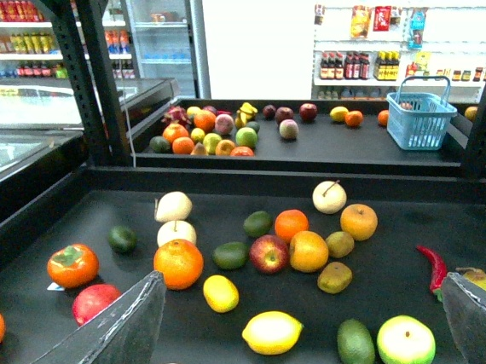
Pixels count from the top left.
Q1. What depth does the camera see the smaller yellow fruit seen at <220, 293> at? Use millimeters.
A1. Roughly 616 mm from the viewpoint.

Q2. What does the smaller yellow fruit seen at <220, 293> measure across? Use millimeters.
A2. 77 mm, roughly.

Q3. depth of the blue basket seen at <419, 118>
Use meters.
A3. It's 1.398 m away.

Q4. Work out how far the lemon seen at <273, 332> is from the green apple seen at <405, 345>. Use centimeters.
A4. About 20.1 cm apart.

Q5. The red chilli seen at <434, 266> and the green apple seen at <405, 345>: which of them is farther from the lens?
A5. That's the red chilli.

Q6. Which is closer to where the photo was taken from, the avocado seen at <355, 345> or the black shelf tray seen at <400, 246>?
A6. The avocado is the nearer one.

